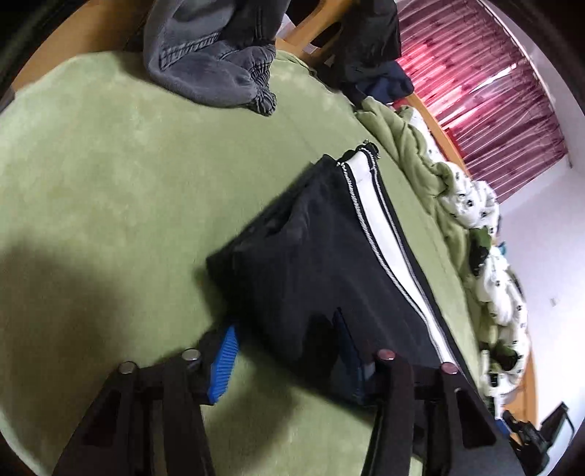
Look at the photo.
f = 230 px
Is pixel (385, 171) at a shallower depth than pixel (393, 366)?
no
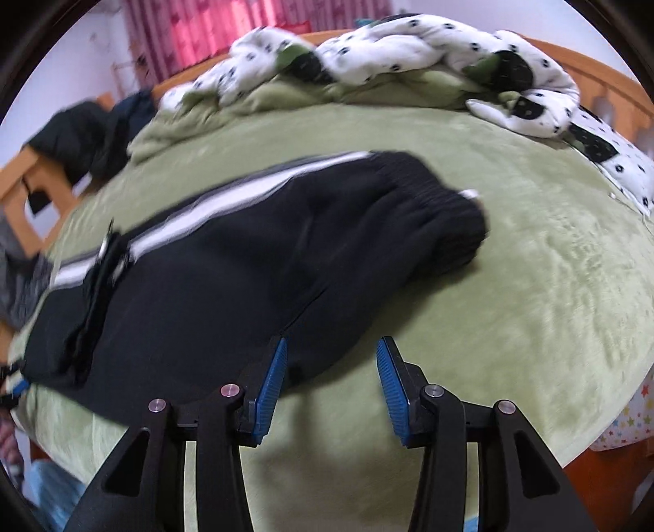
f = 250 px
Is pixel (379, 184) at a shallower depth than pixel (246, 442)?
no
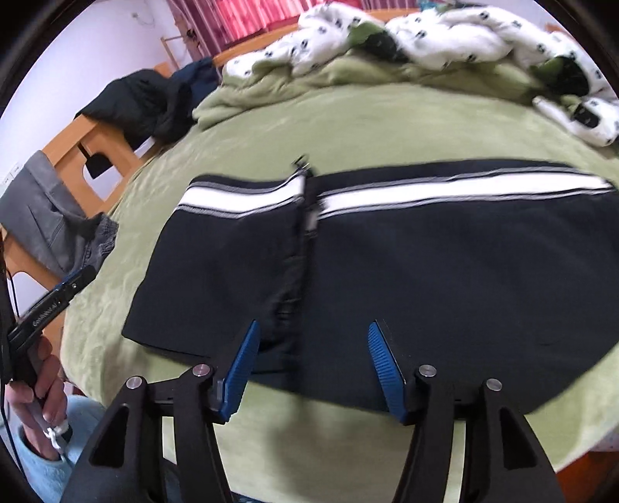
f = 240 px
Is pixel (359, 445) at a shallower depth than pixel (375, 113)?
yes
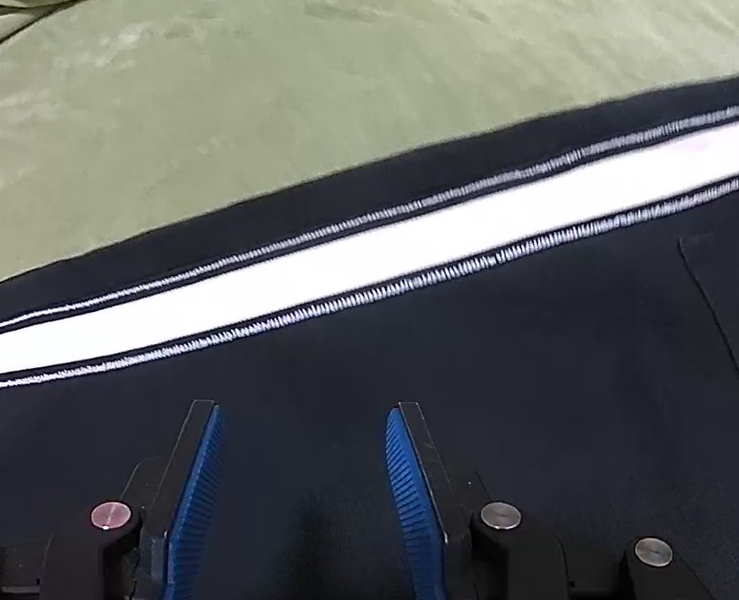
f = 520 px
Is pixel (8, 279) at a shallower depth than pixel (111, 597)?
no
